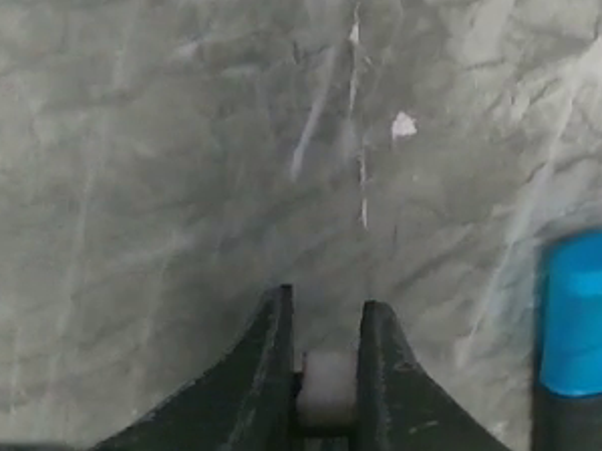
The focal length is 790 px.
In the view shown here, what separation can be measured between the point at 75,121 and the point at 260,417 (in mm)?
63

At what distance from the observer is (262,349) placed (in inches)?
4.42

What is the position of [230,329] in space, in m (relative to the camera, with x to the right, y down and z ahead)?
(-0.013, 0.020, 0.153)

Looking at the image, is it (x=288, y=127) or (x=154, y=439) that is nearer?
(x=154, y=439)

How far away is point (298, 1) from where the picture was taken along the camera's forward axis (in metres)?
0.132

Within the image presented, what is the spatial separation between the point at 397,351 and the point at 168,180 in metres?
0.051

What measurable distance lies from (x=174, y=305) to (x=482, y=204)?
2.55 inches

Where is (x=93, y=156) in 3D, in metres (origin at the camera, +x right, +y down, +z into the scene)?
(-0.033, -0.011, 0.132)

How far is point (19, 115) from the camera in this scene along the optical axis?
12.6cm

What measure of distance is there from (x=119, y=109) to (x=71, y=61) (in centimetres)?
1.0

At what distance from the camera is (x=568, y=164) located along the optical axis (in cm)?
16.4

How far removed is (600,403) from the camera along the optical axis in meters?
0.172

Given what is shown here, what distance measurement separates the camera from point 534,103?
0.155 m

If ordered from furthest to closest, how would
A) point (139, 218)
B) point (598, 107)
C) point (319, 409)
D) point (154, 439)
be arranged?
point (598, 107), point (139, 218), point (319, 409), point (154, 439)

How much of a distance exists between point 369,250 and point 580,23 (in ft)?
0.202

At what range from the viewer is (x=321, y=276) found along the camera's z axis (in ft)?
0.508

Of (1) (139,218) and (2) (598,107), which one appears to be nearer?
(1) (139,218)

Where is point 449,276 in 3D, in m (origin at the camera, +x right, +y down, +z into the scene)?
(0.032, 0.011, 0.165)

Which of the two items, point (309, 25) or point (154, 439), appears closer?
point (154, 439)

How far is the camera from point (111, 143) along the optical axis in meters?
0.132

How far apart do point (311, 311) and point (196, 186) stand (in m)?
0.036

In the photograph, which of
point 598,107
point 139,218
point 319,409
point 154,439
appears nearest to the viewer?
point 154,439

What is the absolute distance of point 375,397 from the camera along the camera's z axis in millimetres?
94
